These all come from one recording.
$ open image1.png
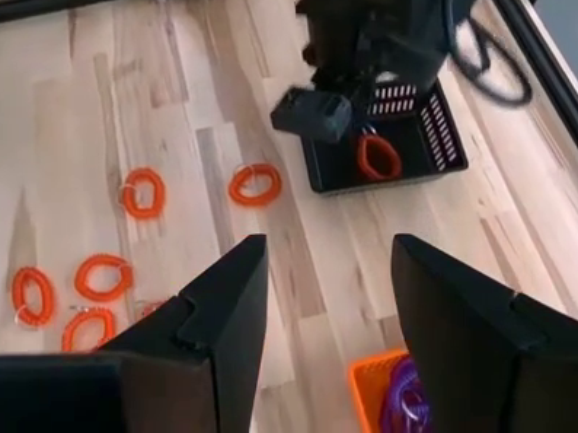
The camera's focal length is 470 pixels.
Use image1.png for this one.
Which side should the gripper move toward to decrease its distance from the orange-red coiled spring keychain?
Left.
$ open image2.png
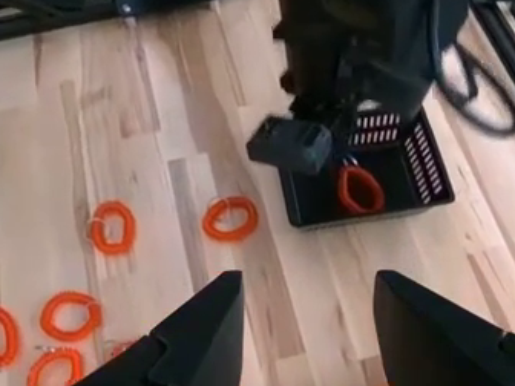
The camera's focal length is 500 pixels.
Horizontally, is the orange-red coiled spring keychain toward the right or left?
Left.
